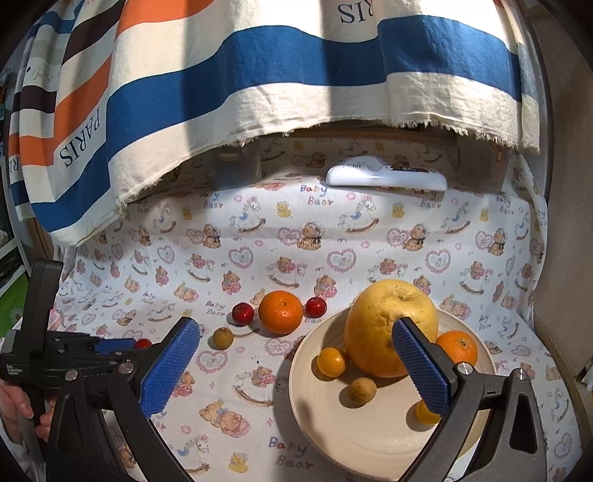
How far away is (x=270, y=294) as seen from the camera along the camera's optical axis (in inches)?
9.85

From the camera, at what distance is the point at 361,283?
288mm

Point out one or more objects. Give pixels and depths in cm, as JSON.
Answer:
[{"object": "cream plate", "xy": [297, 374], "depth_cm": 17.2}, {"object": "striped cloth", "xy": [259, 72], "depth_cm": 15.8}, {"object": "big yellow citrus", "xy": [383, 325], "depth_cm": 15.4}]

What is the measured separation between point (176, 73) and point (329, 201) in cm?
22.8

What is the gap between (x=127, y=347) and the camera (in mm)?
192

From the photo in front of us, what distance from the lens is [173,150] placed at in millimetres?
202

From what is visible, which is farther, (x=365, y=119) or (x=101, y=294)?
(x=101, y=294)

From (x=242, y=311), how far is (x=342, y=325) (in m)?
0.115

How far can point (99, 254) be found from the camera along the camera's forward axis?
1.115ft

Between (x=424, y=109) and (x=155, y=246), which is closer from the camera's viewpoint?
(x=424, y=109)

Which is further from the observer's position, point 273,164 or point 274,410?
point 273,164

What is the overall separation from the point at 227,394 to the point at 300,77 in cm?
30.2

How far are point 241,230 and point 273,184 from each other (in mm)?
69

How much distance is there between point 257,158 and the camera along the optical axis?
0.290 meters

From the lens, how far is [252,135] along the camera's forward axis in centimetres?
18.2

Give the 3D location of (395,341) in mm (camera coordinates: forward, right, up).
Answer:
(99, 49, -50)

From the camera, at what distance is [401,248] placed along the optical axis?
0.866 feet

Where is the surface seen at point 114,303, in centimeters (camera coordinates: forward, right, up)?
(29.4, -31.1, -10.2)
